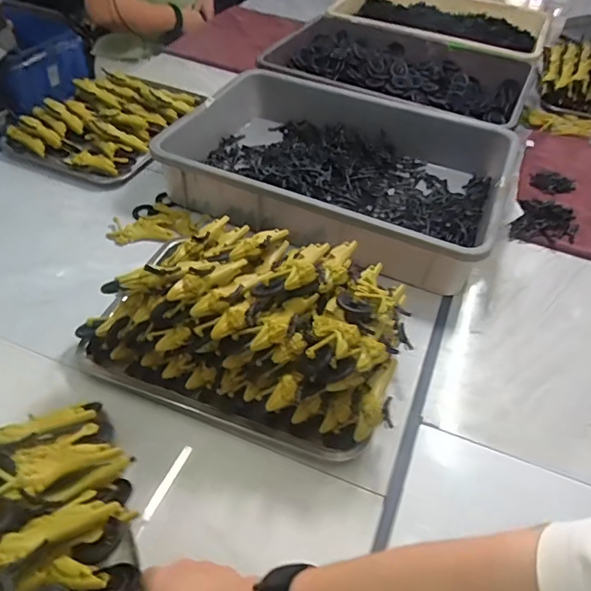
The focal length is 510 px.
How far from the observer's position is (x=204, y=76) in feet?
3.904

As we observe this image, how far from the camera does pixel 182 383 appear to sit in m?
0.561

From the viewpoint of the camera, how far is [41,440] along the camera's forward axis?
486 mm

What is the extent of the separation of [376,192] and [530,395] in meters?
0.401

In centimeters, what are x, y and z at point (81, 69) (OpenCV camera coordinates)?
(-92.2, -97.6, 220.2)

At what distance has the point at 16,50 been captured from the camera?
2.016m

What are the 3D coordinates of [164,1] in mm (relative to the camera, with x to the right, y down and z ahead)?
(-334, -749, 1298)

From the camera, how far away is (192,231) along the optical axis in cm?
76.6

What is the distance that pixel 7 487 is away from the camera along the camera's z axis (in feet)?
1.339

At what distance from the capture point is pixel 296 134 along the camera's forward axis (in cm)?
96.0

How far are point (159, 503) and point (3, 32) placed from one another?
2077 mm

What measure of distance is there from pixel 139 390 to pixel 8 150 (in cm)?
56.5

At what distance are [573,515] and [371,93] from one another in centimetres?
73.2

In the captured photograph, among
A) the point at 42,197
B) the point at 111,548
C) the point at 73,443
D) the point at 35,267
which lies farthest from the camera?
the point at 42,197

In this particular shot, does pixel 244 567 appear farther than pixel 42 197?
No

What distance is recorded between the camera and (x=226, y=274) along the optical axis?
55.6 centimetres

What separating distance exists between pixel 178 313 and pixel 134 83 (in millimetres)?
654

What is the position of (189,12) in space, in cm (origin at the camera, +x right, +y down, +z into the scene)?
(-27.8, -74.5, 134.4)

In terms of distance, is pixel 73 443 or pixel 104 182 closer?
pixel 73 443

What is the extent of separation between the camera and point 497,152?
0.870m

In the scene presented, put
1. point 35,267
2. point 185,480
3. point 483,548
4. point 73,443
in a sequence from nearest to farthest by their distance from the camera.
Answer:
point 483,548 → point 73,443 → point 185,480 → point 35,267

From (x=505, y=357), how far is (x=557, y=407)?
0.083 metres

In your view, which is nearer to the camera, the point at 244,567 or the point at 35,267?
the point at 244,567
